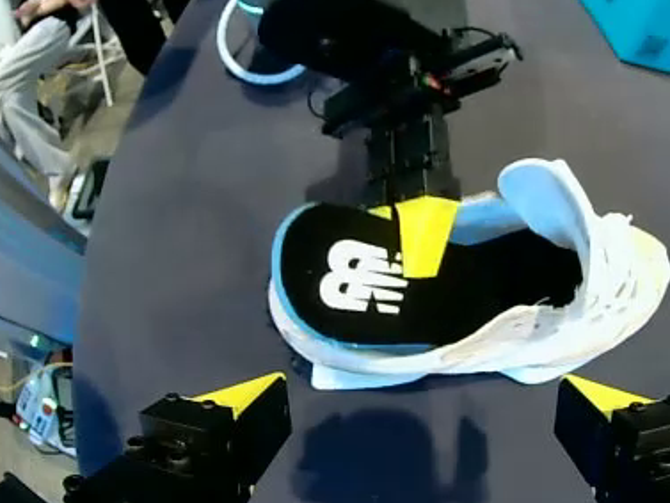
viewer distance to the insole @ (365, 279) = 6.7 in
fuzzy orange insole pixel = Not visible
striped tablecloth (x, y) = Not in view
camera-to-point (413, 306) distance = 6.8 in
